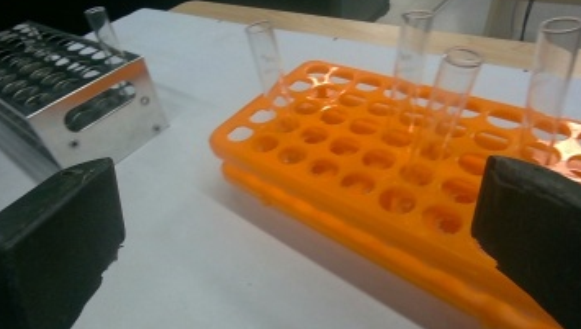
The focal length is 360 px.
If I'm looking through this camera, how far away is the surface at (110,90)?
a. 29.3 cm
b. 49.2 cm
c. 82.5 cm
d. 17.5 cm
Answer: a
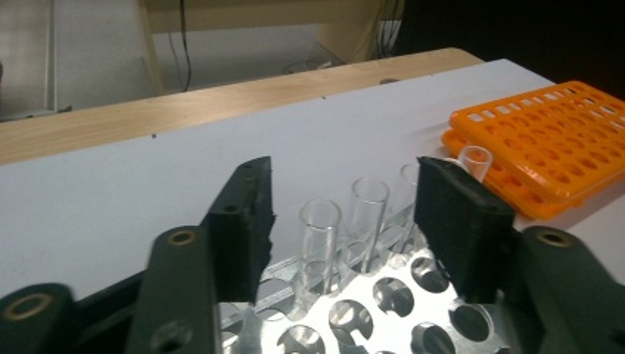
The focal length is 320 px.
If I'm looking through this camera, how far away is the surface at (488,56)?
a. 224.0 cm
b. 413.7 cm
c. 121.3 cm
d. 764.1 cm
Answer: c
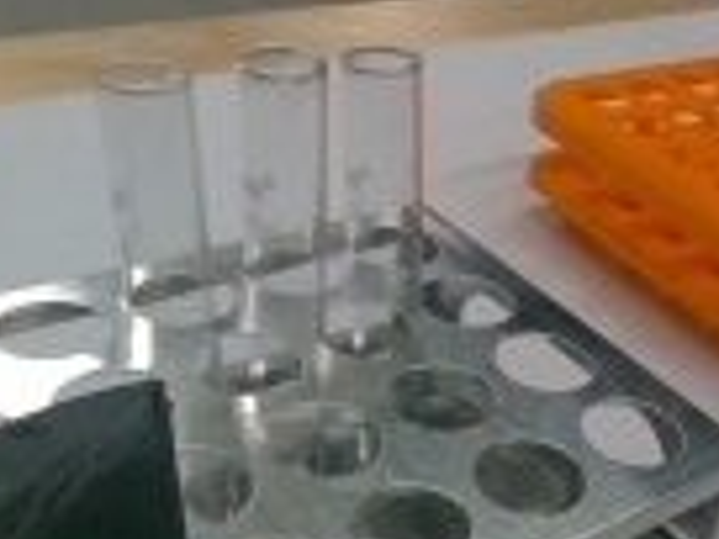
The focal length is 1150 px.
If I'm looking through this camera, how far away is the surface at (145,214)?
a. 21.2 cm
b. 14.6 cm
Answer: a
